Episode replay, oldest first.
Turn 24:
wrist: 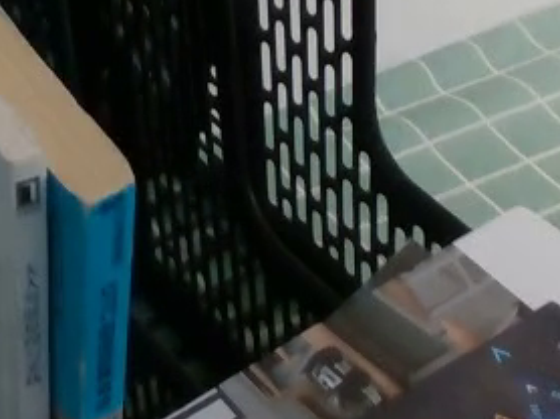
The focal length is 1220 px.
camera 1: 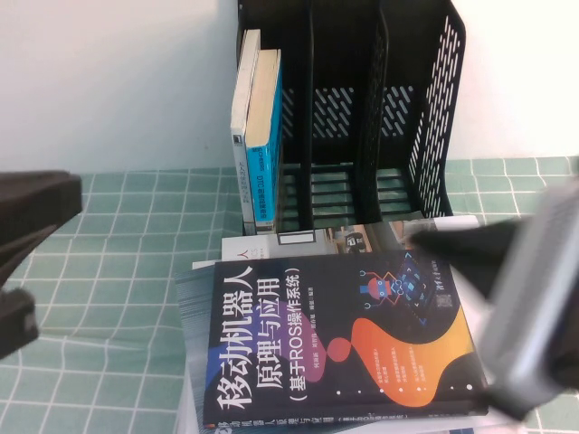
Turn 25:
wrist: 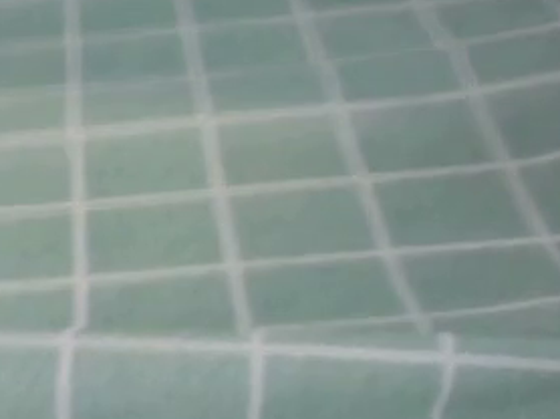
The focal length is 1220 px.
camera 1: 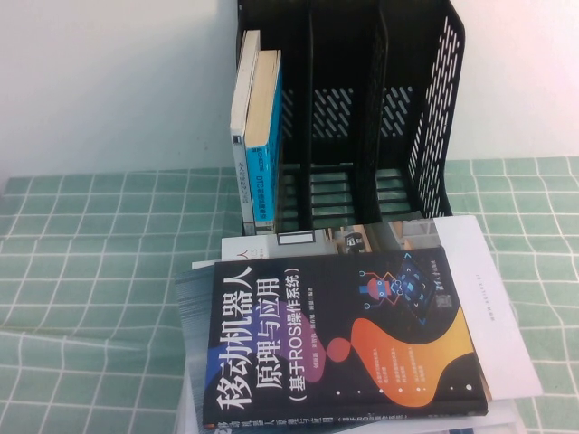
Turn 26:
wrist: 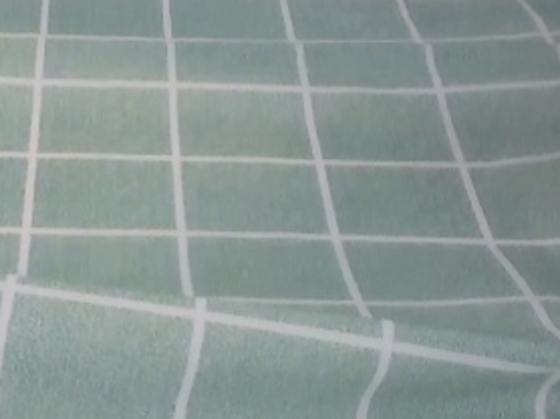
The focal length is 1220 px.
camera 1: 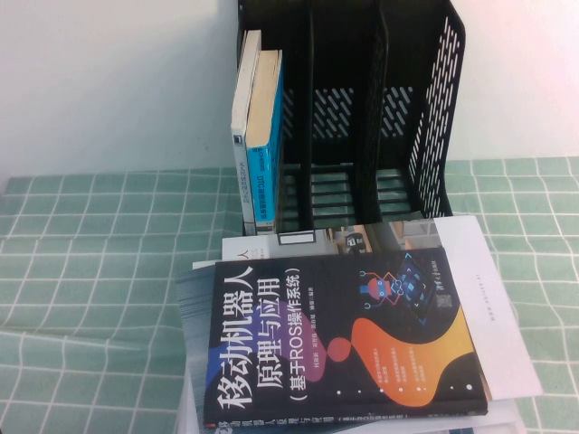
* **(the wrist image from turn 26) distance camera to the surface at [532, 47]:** 49.3 centimeters
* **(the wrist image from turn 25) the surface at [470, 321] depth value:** 35.8 centimeters
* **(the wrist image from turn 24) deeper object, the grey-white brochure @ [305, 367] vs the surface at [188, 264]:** the surface at [188, 264]
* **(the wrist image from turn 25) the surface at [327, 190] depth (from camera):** 42.1 centimeters
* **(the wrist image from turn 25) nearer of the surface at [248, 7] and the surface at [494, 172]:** the surface at [494, 172]
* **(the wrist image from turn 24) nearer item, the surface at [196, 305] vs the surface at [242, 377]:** the surface at [242, 377]
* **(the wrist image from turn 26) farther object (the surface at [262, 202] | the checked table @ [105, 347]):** the surface at [262, 202]
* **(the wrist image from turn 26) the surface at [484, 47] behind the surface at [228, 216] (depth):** 9.9 centimeters
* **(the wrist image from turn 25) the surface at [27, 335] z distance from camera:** 31.5 centimeters
